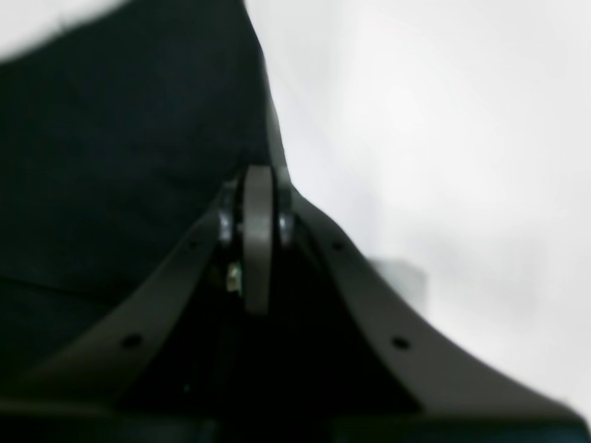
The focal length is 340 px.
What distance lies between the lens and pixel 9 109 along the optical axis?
155mm

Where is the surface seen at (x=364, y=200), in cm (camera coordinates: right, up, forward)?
(2.9, 0.9, 14.8)

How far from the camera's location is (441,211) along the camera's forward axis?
0.145 meters

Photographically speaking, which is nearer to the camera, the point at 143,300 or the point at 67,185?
the point at 143,300

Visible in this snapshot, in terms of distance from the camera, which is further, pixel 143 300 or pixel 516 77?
pixel 516 77

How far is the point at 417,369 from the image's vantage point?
0.053 metres

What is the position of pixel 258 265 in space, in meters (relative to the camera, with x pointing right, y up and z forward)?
(-0.011, -0.013, 0.097)

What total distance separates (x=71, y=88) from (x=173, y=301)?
5.72 inches

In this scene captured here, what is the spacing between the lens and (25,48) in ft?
0.531

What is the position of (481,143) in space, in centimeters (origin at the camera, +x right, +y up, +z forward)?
(7.5, 3.2, 14.5)

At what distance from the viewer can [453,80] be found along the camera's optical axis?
0.147 meters

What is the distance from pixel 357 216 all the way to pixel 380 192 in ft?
0.046

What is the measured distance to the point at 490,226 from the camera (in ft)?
0.471

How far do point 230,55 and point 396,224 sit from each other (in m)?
0.103

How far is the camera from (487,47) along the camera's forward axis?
146mm

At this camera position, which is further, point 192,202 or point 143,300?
point 192,202

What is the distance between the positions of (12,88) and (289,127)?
0.141 m

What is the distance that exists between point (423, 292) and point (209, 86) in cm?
12.7

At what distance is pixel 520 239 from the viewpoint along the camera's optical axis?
14.2 centimetres

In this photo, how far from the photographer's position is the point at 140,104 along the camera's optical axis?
0.150 metres
